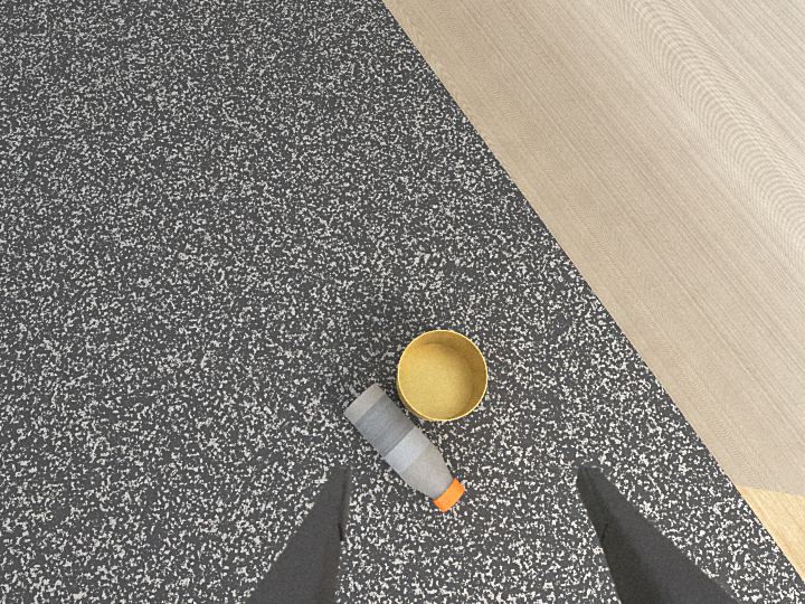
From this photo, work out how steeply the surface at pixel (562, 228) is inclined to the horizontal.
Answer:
90 degrees
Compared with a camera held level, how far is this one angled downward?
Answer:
74 degrees
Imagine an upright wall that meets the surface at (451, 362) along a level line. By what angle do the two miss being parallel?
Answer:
90 degrees
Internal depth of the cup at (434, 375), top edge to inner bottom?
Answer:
0.065 meters
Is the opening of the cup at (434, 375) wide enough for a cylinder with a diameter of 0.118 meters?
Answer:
Nope
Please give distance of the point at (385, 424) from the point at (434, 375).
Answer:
0.082 meters
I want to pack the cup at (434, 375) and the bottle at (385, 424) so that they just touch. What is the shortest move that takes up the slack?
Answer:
0.006 meters
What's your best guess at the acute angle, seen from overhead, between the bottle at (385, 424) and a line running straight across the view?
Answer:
46 degrees
